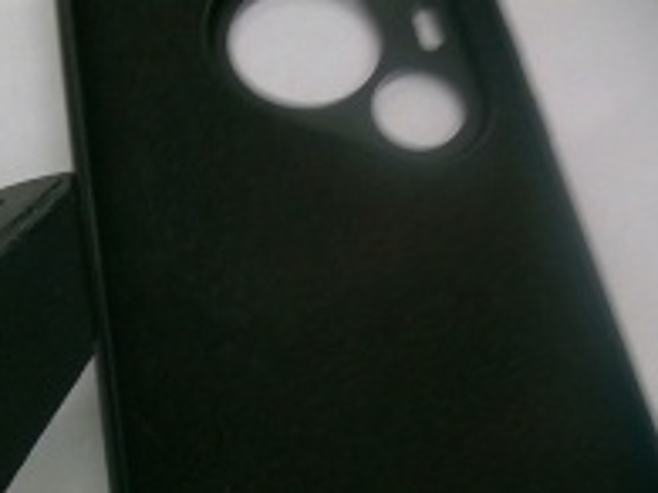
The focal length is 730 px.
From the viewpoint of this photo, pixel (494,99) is 134 mm away.
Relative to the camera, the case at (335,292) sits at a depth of 119 mm.
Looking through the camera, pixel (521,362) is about 117 mm away.
